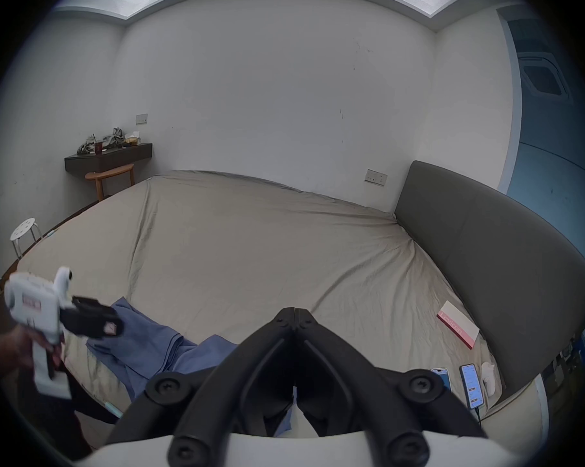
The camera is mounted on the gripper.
How far away from the viewer does the spot at pixel <425, 339> sit? Roughly is fine.
=> 41 centimeters.
Let me know the depth of the spot at pixel <381, 134>. Roughly is fine.
=> 116 centimeters.
Let me know the depth of the spot at pixel <297, 168>. Roughly is fine.
=> 135 centimeters.
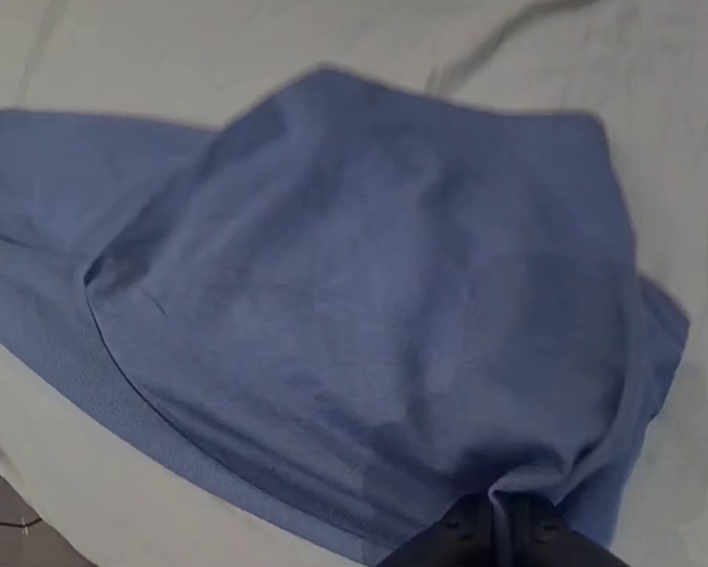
How far away from the viewer does the spot at pixel <157, 207> sit? Roughly is fine.
=> 23 centimeters.
Let me know the depth of the spot at pixel <230, 32>. Roughly is fine.
=> 28 centimeters.
Let me know the depth of the spot at pixel <637, 531>. Roughly is fine.
=> 14 centimeters.
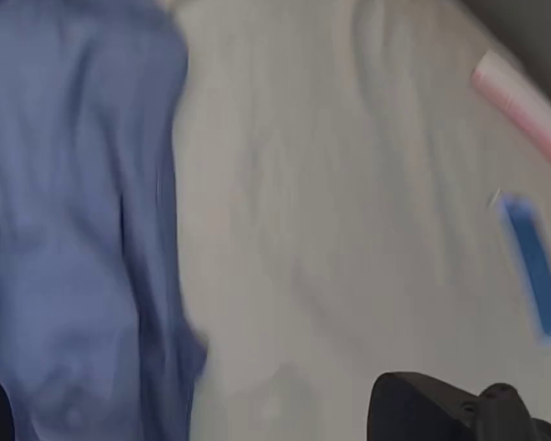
How far away from the viewer does the spot at pixel <95, 179> sit? Roughly is fine.
=> 22 centimeters.
Let me know the depth of the spot at pixel <147, 165>. Roughly is fine.
=> 24 centimeters.
Let me know the depth of the spot at pixel <177, 2>. Roughly is fine.
=> 38 centimeters.
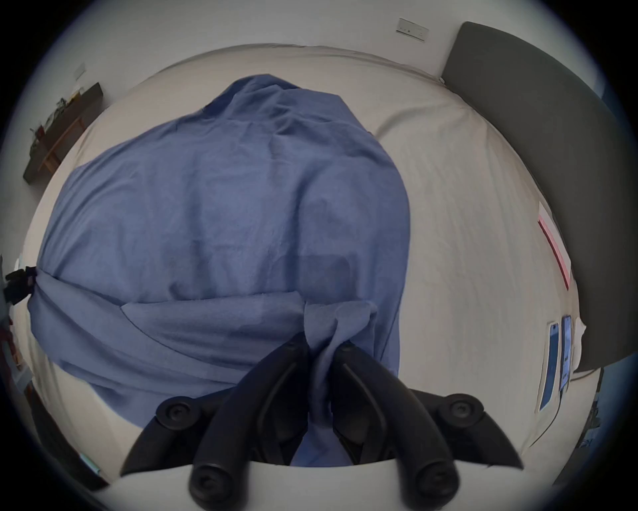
How far away from the viewer does the spot at pixel <443, 160> sit? Roughly is fine.
=> 20 centimeters.
Let me know the depth of the spot at pixel <408, 345>. Roughly is fine.
=> 11 centimeters.
Let me know the depth of the spot at pixel <296, 215>. Roughly is fine.
=> 13 centimeters.
